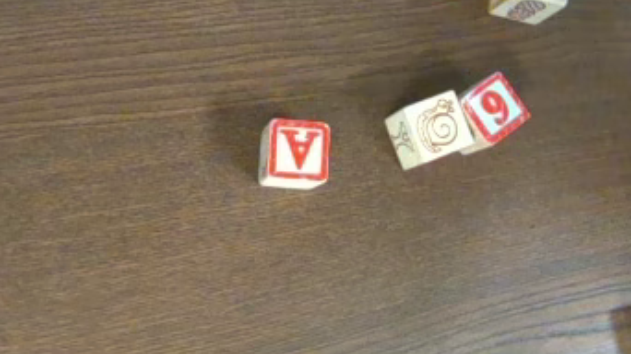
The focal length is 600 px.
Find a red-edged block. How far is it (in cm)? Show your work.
Position in the image: (294, 150)
Endpoints: (292, 187), (297, 120)
Apparent size = √((297 - 292)² + (187 - 120)²) = 67 px
Physical size ≈ 3.3 cm
Depth = focal length × physical size / apparent size = 600 × 3.3 / 67 = 29.6 cm
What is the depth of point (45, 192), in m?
0.305
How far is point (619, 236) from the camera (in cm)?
35.3
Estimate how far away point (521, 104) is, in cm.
31.5
